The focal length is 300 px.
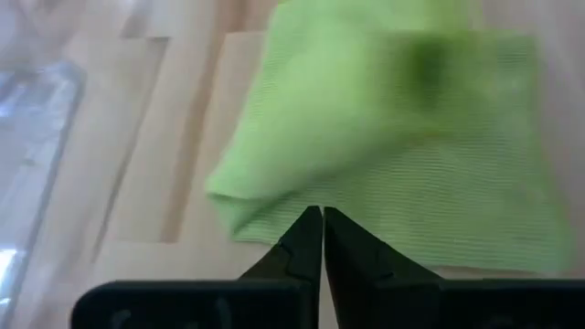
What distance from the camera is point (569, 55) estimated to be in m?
0.18

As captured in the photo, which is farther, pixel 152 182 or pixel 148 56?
pixel 148 56

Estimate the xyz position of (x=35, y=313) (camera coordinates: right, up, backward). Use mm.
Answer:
(-130, -73, -146)

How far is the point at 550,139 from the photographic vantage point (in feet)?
0.51

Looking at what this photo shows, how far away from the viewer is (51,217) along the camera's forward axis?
16.9cm

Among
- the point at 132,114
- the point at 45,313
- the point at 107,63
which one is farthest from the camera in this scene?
the point at 107,63

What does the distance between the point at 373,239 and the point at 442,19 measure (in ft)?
0.61

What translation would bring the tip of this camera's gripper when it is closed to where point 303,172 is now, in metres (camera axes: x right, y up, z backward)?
(-0.005, 0.016, -0.049)

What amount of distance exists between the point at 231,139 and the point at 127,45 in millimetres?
131

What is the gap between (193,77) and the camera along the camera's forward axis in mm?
204

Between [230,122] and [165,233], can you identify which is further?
[230,122]

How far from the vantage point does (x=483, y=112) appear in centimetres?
16.5

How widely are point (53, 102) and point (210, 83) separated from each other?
117mm

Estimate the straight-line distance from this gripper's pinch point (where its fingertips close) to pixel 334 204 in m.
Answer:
0.04

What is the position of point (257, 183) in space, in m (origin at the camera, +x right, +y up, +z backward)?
(-0.020, -0.009, -0.159)

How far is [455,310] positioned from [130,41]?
0.27 meters

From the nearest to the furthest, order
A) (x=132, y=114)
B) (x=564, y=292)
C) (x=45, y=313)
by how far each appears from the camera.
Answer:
(x=564, y=292)
(x=45, y=313)
(x=132, y=114)

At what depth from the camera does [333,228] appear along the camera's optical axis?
8.6 centimetres

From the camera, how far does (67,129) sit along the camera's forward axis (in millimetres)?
197

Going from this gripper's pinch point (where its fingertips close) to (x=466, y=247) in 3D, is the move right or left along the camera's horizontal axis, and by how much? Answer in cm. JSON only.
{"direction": "right", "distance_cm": 6.9}

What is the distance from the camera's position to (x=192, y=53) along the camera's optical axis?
214mm

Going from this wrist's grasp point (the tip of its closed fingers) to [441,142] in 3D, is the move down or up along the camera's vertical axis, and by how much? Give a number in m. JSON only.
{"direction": "up", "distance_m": 0.033}

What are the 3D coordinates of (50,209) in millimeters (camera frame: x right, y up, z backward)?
(-143, -25, -171)

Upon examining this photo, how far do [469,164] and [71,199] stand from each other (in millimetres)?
225

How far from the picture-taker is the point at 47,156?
0.19m

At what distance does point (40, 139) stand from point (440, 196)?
0.819 feet
